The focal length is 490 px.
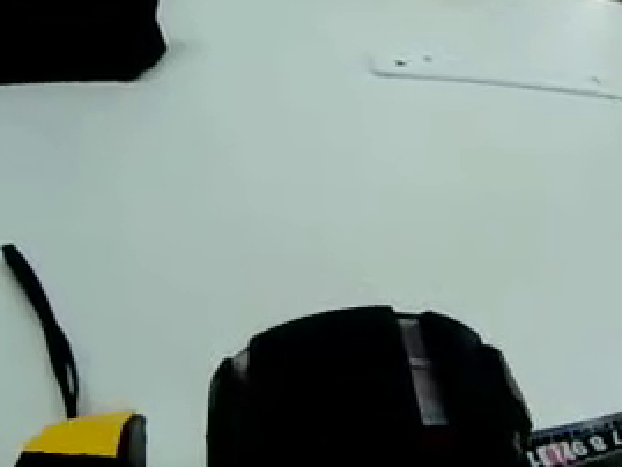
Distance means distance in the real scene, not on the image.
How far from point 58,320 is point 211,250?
3.62 inches

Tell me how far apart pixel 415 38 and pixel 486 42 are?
96mm

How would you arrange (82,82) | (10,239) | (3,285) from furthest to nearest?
(82,82) > (10,239) > (3,285)

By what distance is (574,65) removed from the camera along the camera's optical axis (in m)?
0.520

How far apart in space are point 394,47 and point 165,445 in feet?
1.526

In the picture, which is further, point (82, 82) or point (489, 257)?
point (82, 82)

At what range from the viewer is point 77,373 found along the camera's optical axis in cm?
19.9

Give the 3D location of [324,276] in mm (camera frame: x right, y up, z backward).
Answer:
(7, -22, -251)

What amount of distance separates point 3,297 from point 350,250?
0.649ft

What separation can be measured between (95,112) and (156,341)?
0.242 m

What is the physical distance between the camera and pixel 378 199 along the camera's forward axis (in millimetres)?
298

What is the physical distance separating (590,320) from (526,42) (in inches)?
18.84

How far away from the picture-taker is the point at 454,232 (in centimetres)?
27.7

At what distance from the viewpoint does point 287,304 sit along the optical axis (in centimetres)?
23.7

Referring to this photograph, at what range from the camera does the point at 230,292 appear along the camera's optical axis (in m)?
0.241

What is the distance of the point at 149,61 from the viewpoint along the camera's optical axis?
422 mm

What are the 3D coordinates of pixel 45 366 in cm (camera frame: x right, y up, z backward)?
(-12.8, -6.3, -20.1)

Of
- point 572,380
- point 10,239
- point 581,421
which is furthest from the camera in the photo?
point 10,239

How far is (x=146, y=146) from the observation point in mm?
337

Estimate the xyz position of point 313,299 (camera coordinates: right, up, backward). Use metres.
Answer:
(0.001, -0.032, -0.239)

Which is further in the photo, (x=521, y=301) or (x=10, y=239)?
(x=10, y=239)

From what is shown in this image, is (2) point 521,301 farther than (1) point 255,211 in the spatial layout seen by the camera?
No

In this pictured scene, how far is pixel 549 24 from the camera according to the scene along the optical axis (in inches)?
26.13
